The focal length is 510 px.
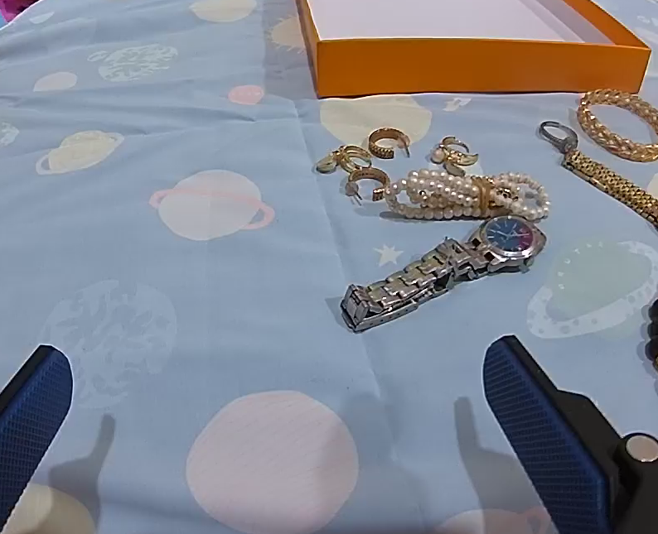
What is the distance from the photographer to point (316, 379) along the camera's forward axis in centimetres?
15.2

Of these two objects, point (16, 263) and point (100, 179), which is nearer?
point (16, 263)

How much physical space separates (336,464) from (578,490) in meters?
0.073

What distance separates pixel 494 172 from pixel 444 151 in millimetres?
24

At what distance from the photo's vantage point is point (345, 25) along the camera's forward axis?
0.309 meters

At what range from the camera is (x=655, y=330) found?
0.506ft

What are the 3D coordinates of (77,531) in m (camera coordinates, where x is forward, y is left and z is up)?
(0.116, 0.066, -0.076)

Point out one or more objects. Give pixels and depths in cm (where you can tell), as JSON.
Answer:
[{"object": "silver watch", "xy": [444, 271], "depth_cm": 16.8}, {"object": "empty orange box", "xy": [473, 64], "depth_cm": 24.1}, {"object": "pearl bracelet", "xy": [465, 193]}, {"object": "gold bangle", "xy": [624, 127]}, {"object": "gold watch", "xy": [635, 193], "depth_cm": 20.1}]

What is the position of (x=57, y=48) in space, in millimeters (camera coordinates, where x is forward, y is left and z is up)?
(301, 192, 152)

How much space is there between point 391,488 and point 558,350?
71 millimetres

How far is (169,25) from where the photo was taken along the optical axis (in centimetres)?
31.4

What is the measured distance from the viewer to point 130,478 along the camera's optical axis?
0.128 metres

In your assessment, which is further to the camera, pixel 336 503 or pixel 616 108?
pixel 616 108

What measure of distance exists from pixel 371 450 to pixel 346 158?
0.128m

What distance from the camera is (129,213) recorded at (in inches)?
7.72

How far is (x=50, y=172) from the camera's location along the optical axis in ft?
0.697

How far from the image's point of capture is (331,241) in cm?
18.8

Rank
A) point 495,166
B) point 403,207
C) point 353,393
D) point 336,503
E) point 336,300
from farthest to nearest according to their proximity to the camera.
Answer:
1. point 495,166
2. point 403,207
3. point 336,300
4. point 353,393
5. point 336,503
